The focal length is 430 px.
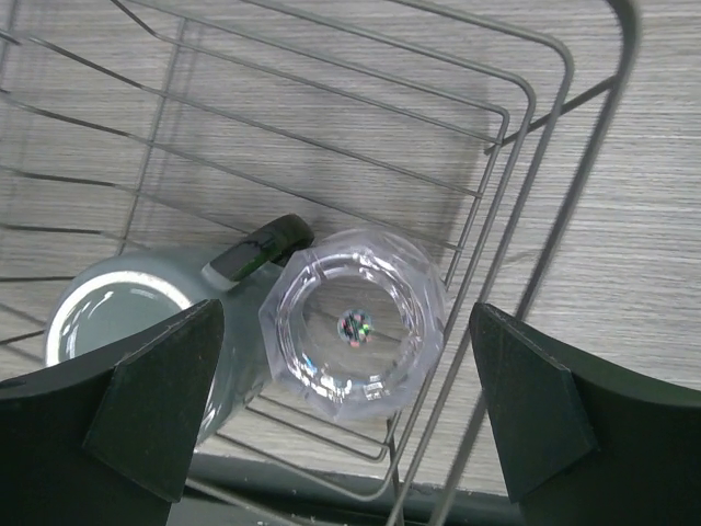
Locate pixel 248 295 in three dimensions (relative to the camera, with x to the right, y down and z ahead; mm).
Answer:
(-47, 15, 193)

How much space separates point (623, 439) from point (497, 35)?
241mm

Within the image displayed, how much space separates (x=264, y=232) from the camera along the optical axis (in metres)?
0.194

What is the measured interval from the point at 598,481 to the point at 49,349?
18.7cm

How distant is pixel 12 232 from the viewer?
0.291m

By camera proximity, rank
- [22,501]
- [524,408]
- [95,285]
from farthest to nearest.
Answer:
1. [95,285]
2. [524,408]
3. [22,501]

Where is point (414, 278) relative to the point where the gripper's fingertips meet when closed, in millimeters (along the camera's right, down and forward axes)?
(25, -12, 1)

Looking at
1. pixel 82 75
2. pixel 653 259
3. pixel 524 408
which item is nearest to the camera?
pixel 524 408

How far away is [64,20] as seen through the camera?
0.903 ft

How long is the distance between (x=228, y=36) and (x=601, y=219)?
0.248 metres

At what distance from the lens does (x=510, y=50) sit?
0.242 m

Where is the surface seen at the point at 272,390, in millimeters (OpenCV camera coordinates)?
(-51, 82, 275)

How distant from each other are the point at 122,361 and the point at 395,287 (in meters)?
0.089

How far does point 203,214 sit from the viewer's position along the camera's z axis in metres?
0.273

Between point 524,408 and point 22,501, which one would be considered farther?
point 524,408

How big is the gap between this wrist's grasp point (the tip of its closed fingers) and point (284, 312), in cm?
2.3

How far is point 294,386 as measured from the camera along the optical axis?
158mm

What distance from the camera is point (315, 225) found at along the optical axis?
264mm

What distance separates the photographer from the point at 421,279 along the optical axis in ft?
0.497

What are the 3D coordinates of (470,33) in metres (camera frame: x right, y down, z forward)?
(0.068, -0.132, 0.245)

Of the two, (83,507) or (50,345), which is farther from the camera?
(50,345)

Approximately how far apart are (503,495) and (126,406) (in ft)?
0.829

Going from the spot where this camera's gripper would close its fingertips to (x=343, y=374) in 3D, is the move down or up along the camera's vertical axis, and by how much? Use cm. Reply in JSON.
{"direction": "down", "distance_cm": 2.3}

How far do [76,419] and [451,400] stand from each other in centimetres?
22.5

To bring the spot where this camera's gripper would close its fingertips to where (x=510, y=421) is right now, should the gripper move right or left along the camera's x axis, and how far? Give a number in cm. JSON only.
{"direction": "right", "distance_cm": 4.5}

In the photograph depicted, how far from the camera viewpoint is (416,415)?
0.247 meters

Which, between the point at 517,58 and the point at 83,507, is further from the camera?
the point at 517,58
